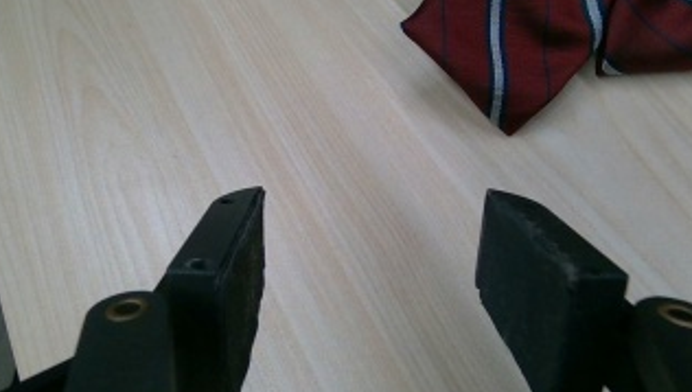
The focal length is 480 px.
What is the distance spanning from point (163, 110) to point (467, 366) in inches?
6.58

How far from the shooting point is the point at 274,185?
0.196 meters

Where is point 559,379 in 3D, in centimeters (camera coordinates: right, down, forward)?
(3.4, 2.9, 7.7)

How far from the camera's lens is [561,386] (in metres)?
0.077

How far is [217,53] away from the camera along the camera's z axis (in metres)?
0.220

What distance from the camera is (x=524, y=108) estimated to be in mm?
181

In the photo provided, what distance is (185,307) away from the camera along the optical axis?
0.072m

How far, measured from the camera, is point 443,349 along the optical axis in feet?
0.554

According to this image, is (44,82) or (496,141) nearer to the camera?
(496,141)

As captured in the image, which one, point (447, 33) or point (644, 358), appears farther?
point (447, 33)

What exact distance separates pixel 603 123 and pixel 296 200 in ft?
0.404

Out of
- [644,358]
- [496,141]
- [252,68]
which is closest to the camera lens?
[644,358]

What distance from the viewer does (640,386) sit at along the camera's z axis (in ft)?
0.221

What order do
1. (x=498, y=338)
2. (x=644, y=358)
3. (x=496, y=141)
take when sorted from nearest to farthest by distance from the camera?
(x=644, y=358), (x=498, y=338), (x=496, y=141)

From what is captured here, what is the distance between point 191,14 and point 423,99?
123 mm

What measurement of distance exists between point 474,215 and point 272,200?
3.13 inches

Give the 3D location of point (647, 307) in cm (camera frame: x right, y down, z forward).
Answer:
(4.4, 1.6, 7.1)

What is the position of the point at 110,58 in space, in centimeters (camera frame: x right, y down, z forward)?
(-11.7, -6.8, 22.9)

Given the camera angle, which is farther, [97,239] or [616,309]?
[97,239]

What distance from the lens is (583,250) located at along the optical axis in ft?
0.257

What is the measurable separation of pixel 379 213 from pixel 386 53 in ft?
0.239

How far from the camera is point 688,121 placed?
0.602ft

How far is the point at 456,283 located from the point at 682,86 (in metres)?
0.117
